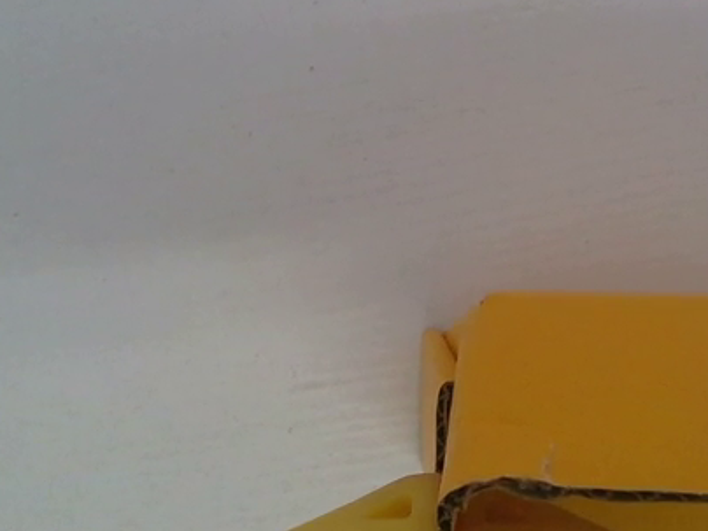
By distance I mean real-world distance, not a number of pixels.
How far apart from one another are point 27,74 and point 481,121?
0.132 metres

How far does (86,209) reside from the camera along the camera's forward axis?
20.5 cm

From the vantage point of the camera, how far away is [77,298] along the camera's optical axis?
20.5 cm

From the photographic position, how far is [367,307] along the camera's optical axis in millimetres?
200

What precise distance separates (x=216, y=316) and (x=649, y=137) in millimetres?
137

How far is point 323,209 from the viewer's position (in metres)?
0.201

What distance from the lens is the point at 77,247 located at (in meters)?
0.205

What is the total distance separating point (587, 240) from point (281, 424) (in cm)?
10.4

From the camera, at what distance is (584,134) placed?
0.646 ft

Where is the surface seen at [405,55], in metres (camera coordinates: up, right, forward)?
(0.062, 0.015, 0.200)

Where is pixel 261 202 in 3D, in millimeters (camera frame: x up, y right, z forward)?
(18, -26, 202)

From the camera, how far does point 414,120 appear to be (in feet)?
0.656

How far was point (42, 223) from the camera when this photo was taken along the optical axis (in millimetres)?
206

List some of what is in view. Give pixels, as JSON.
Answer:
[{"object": "small orange-yellow corrugated-card paper box", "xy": [707, 402]}]
